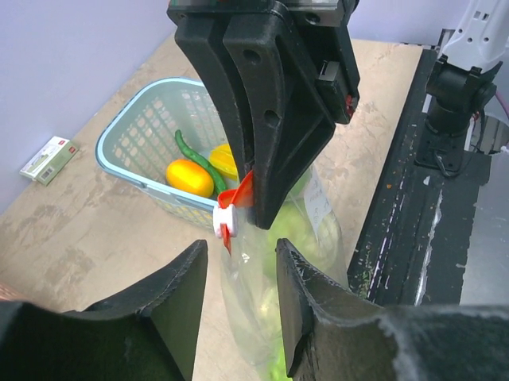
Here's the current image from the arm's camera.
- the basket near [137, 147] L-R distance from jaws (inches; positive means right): -7.5
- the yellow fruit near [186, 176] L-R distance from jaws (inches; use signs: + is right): -4.4
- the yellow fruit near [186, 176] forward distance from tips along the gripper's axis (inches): 11.6
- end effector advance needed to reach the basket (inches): 12.7
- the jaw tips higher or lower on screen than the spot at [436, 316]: higher
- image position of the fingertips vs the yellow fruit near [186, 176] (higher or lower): lower
